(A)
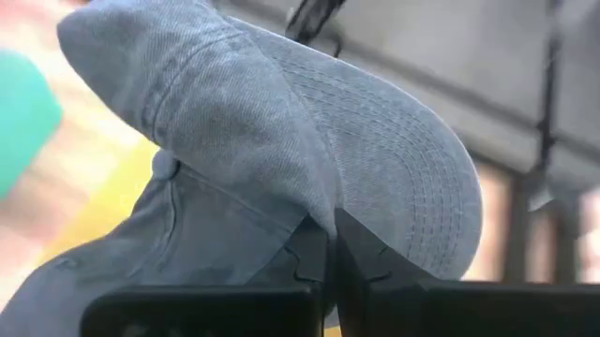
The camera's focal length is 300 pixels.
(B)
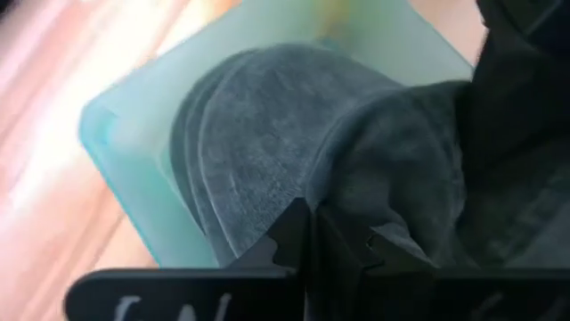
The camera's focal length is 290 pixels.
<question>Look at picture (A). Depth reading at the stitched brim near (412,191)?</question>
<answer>12.3 cm</answer>
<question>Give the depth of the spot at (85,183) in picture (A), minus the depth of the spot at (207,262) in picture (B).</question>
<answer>10.3 cm</answer>
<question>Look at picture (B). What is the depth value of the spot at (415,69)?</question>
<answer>22.9 cm</answer>
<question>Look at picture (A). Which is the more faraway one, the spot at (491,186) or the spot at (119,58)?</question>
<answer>the spot at (491,186)</answer>
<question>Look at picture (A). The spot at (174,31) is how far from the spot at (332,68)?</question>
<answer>5.8 cm</answer>
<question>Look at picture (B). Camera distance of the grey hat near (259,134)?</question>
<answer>14.2 cm</answer>
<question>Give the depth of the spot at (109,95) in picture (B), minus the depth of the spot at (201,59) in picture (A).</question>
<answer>12.5 cm</answer>
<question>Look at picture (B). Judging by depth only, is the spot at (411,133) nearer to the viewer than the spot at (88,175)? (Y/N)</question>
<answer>Y</answer>
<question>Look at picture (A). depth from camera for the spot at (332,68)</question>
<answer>11.7 cm</answer>
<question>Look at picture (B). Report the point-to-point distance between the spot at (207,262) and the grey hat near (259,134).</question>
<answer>11.0 cm</answer>
